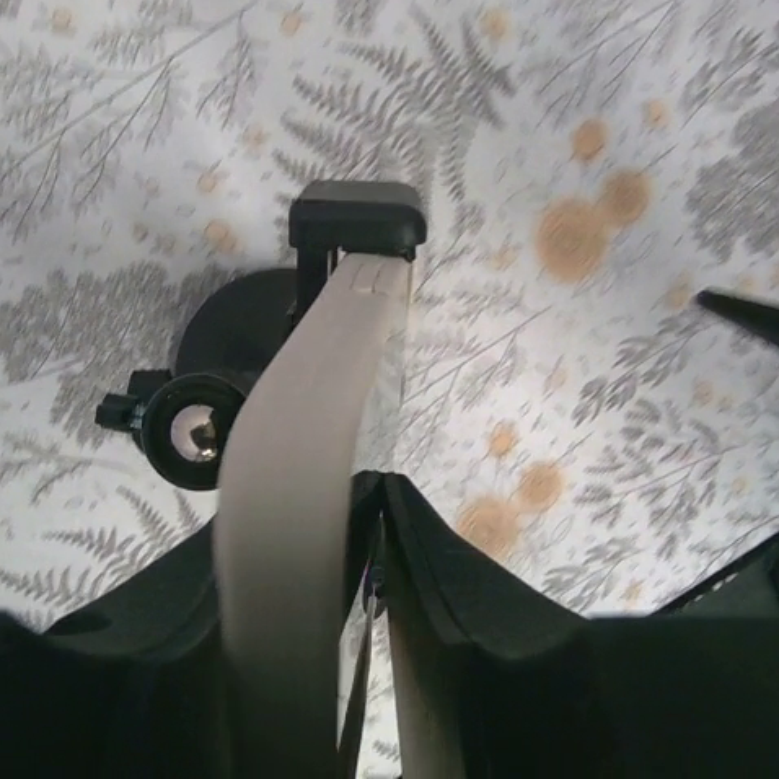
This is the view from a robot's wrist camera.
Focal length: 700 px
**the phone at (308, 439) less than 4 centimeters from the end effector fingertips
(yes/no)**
no

